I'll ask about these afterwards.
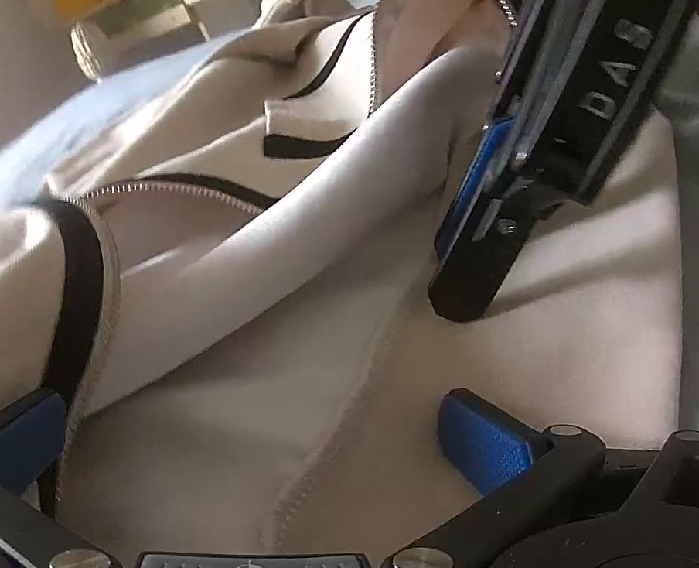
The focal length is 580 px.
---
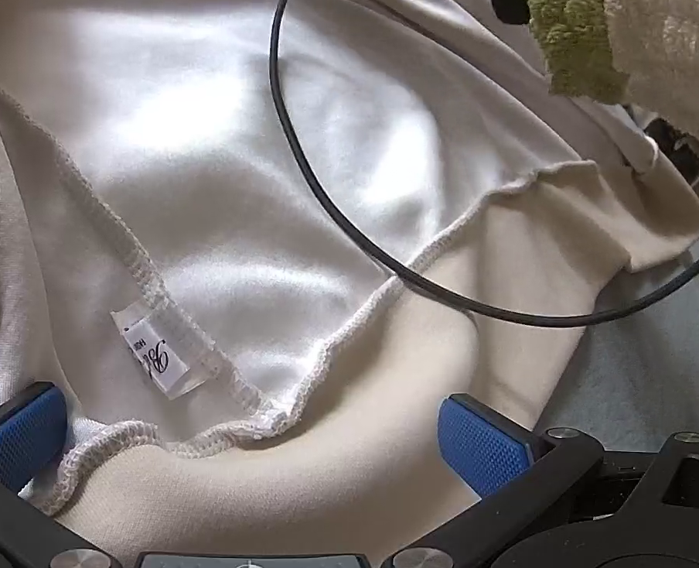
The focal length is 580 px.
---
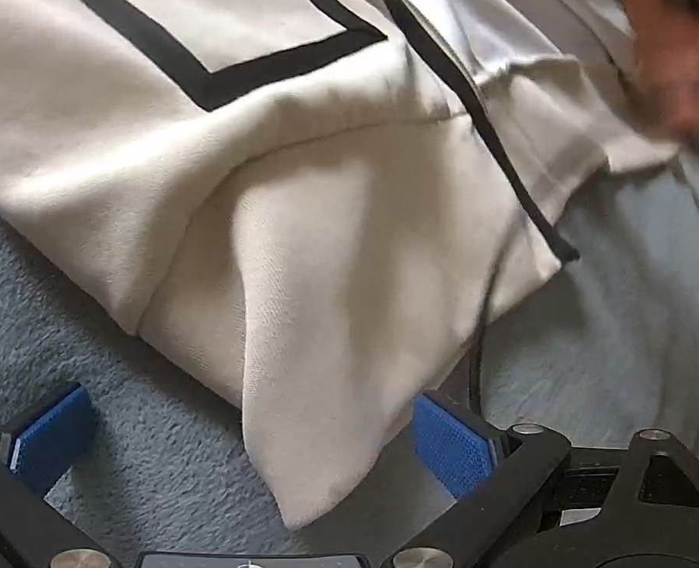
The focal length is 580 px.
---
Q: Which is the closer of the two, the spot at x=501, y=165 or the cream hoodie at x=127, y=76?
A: the cream hoodie at x=127, y=76
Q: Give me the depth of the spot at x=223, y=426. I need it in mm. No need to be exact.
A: 152 mm
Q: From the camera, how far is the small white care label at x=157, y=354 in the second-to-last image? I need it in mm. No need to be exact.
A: 151 mm
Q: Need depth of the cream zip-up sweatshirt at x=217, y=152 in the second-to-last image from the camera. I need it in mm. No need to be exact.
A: 206 mm
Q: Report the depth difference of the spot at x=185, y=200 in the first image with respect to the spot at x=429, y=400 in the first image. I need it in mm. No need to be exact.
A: 101 mm
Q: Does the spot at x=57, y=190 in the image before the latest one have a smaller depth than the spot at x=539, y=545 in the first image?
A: no
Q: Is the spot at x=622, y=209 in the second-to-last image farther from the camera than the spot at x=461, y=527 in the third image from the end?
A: yes
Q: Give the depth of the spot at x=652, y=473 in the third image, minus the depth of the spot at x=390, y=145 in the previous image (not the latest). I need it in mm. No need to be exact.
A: -180 mm
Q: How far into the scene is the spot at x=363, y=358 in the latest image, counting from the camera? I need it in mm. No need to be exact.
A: 175 mm
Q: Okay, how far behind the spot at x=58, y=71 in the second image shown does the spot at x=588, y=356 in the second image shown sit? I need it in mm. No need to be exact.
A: 102 mm
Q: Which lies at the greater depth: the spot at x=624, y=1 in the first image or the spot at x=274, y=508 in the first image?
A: the spot at x=274, y=508 in the first image
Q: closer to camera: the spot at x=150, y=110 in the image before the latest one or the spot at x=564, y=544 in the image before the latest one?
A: the spot at x=564, y=544 in the image before the latest one
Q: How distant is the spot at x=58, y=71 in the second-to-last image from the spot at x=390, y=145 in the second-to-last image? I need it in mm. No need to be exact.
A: 155 mm
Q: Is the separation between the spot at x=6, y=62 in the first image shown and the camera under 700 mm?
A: no
